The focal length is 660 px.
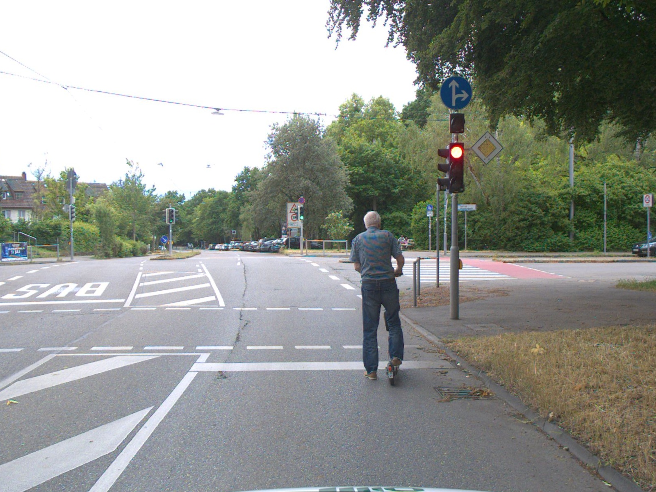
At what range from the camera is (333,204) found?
5196 cm

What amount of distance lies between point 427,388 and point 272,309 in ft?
23.7

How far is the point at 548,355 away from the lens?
23.4 ft

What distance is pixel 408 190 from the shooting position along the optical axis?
62.5 m

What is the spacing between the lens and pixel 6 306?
14.8 meters

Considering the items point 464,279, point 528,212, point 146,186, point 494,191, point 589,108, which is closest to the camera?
point 589,108

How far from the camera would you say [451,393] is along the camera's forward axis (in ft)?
22.3

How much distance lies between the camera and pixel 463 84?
11946 mm

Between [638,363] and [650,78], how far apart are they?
909 centimetres

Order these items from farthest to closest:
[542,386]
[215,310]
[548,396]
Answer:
[215,310] > [542,386] > [548,396]

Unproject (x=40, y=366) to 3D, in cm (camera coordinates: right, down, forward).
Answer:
(-341, 137, 792)

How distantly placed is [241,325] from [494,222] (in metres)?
34.3

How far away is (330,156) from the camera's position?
5409 centimetres

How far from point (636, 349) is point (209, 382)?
4.51 metres

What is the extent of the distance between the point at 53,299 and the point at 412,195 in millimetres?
50547

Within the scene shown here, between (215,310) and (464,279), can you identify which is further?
(464,279)

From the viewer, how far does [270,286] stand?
63.3 ft

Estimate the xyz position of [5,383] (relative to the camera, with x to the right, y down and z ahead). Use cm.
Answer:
(-336, 136, 693)

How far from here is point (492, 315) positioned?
490 inches

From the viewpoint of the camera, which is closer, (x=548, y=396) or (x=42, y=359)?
(x=548, y=396)

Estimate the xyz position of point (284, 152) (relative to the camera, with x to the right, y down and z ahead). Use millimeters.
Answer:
(-3429, -7047, 52248)

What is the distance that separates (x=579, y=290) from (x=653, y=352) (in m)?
11.1

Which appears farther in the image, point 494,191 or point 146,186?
point 146,186
